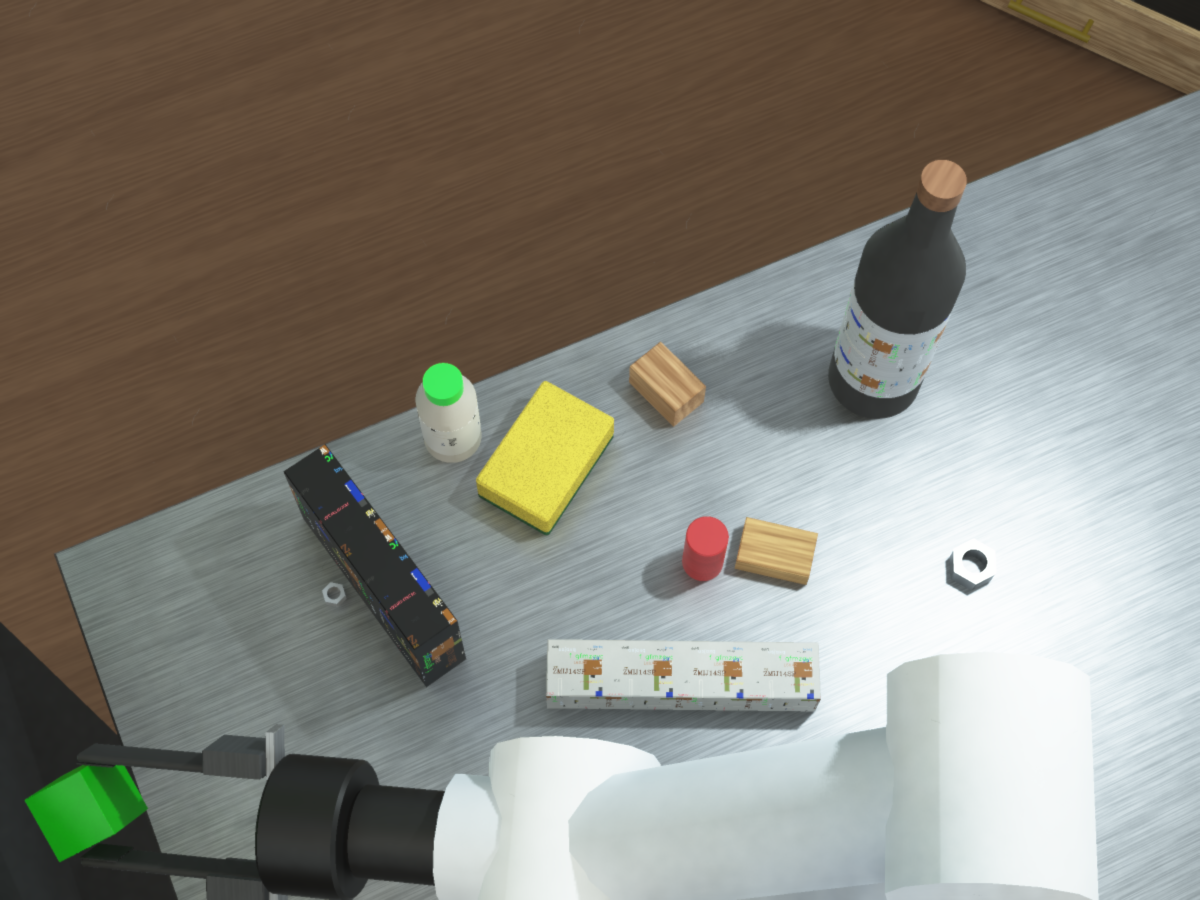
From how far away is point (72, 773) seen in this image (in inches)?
41.71

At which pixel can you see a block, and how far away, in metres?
[667, 384], 1.372 metres

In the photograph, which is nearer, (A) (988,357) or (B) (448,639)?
(B) (448,639)

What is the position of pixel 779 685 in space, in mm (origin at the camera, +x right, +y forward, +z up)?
(133, 1270, -174)

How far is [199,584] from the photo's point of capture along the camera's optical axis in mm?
1337

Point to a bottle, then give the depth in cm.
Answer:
(901,300), 122.2 cm

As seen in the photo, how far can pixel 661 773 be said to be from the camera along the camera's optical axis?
94.9cm

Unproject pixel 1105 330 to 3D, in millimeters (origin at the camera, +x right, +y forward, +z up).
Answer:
(422, 1431, 100)

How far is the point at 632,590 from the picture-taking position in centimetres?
133.8

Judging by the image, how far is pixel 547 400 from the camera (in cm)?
136.4

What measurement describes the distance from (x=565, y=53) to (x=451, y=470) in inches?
46.52

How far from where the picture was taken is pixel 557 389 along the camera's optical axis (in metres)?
1.37

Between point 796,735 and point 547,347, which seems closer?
point 796,735

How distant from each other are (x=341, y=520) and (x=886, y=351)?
0.42 metres

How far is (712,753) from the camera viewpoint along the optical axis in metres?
1.29

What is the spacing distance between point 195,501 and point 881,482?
0.55 m

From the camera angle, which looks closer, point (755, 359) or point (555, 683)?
point (555, 683)

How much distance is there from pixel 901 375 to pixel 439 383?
1.165ft

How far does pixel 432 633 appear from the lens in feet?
4.00
